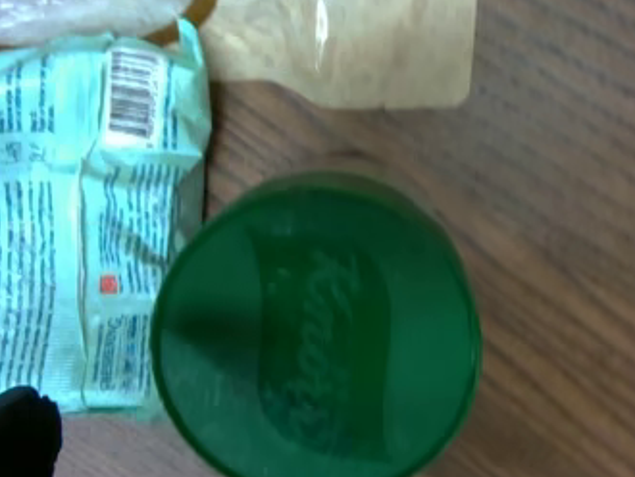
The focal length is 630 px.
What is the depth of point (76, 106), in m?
0.17
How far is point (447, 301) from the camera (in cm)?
12.1
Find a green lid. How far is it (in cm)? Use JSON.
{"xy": [316, 333], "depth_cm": 12.2}
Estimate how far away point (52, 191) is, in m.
0.18
